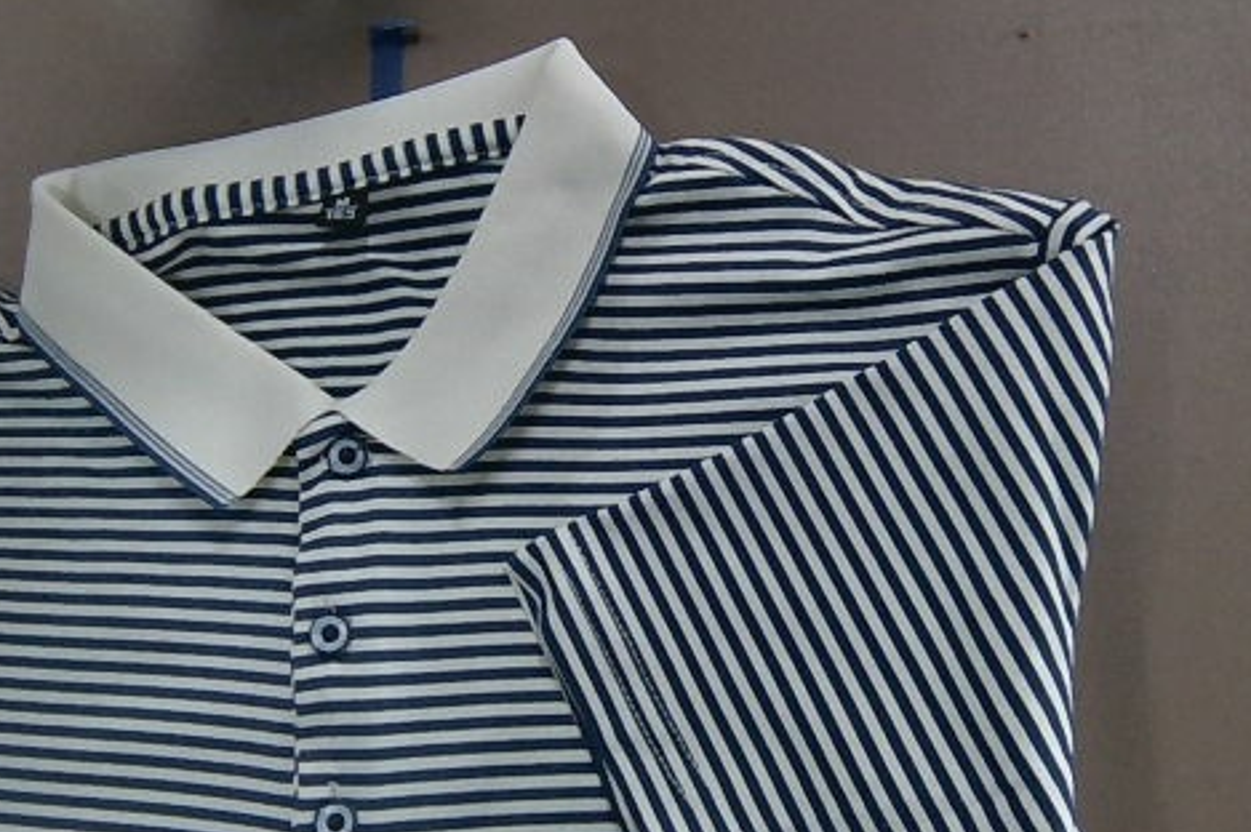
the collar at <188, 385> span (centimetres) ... 16.6
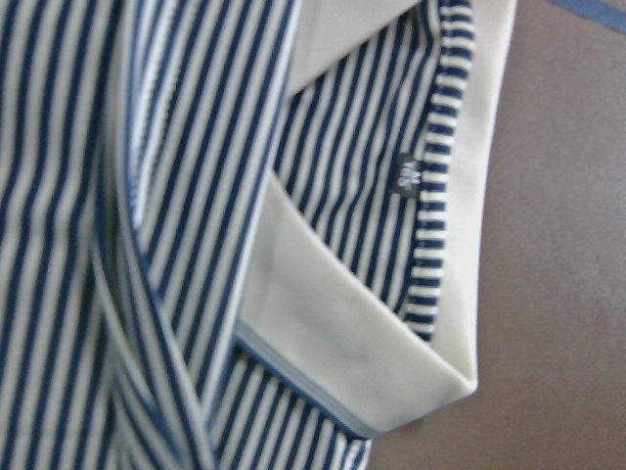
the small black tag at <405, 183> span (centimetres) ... 1.4
